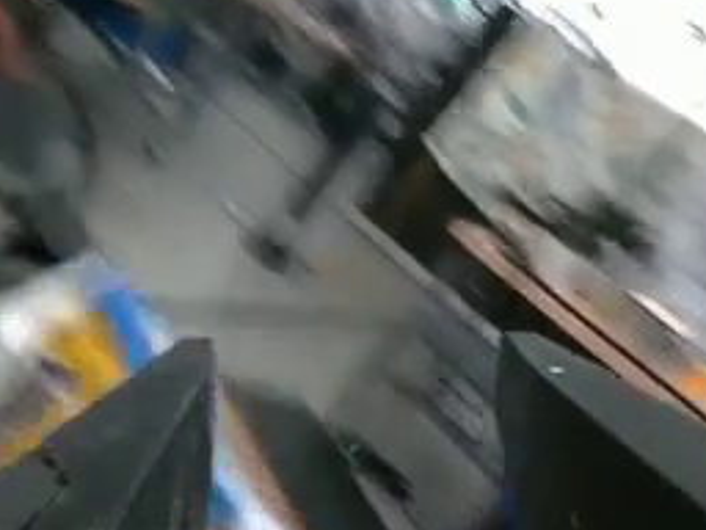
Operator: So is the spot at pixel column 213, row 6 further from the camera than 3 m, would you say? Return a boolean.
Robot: true
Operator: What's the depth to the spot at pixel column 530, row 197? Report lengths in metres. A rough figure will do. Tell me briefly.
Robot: Depth: 3.2 m.
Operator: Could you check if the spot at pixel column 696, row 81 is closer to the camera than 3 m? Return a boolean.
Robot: false
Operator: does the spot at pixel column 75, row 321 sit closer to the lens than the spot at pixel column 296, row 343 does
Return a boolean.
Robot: true
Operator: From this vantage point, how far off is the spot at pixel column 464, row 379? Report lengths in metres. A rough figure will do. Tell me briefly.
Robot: About 3.1 m from the camera.
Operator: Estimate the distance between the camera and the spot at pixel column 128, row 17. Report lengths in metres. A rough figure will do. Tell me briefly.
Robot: It's 3.8 m away.
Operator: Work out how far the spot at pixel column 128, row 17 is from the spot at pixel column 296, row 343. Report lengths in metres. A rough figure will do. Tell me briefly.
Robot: Roughly 1.6 m in a straight line.
